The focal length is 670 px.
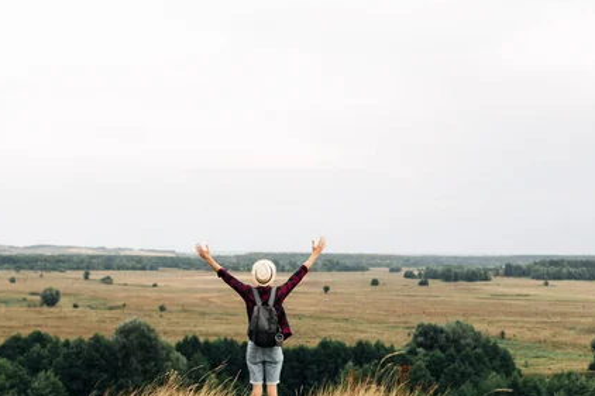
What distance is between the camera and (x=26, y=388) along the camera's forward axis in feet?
226

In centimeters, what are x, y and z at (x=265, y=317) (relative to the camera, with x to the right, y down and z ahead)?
(-57, 216, 1191)

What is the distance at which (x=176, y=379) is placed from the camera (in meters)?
16.6

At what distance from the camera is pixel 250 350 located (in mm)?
12539

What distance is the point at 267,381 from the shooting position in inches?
498

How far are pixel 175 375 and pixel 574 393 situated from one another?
59.7 metres

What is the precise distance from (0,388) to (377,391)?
61.7 metres

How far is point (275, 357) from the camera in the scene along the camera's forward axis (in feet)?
40.8

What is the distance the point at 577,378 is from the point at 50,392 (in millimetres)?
54858

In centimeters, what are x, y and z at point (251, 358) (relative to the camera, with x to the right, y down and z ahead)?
(-87, 304, 1245)

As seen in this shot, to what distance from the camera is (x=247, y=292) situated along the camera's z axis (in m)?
12.1

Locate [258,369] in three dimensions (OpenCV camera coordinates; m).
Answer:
(-0.74, 3.29, 12.58)

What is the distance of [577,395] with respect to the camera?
211 feet

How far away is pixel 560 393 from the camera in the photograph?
64.3 m

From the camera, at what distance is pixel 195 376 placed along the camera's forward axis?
7419 centimetres
